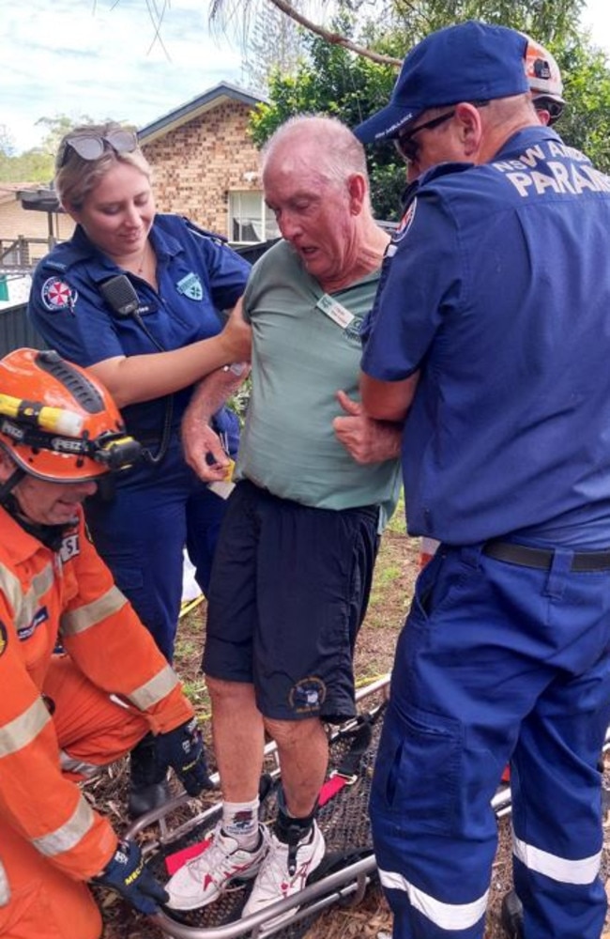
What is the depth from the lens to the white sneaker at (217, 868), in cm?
263.7
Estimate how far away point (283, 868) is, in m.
2.598
